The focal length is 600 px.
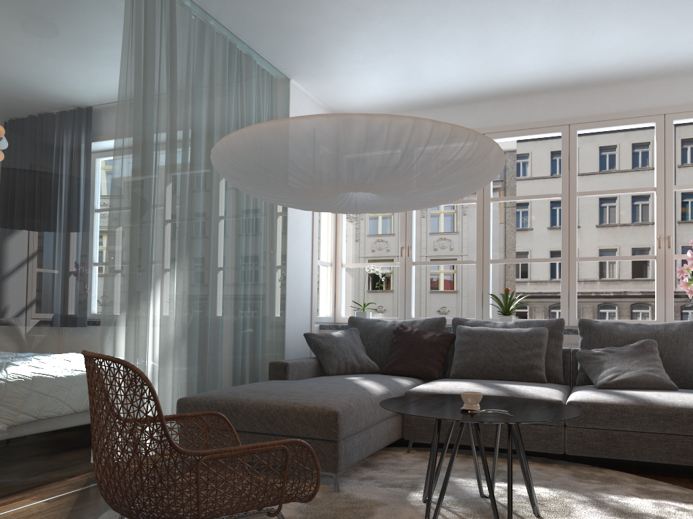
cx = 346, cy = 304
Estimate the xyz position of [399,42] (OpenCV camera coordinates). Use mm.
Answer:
(370, -1829, 4167)

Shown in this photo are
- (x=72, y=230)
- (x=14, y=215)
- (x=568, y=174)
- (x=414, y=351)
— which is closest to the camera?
(x=14, y=215)

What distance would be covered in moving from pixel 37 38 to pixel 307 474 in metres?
2.46

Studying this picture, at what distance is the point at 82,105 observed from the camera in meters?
2.89

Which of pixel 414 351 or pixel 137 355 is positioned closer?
pixel 137 355

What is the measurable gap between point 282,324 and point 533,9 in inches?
109

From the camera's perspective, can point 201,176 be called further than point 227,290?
No

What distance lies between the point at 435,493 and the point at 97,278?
1.97 m

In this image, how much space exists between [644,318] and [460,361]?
179ft

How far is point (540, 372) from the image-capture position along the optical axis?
160 inches

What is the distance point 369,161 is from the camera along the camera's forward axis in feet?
8.18

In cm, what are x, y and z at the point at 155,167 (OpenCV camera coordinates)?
(-108, -77, 337)

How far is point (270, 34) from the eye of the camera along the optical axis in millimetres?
4080

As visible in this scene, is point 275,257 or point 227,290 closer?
point 227,290

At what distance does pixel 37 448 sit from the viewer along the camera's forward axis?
8.73 ft

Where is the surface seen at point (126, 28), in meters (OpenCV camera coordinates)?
(-1.16, -1.46, 3.16)

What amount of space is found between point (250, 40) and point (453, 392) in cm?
278

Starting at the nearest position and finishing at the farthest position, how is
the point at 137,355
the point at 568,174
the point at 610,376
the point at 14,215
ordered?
1. the point at 14,215
2. the point at 137,355
3. the point at 610,376
4. the point at 568,174

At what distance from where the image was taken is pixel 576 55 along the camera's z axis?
4.33 meters

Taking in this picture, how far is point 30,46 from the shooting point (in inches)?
104

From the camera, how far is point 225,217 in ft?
13.1

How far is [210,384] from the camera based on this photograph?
384cm

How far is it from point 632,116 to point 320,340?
3.01 metres
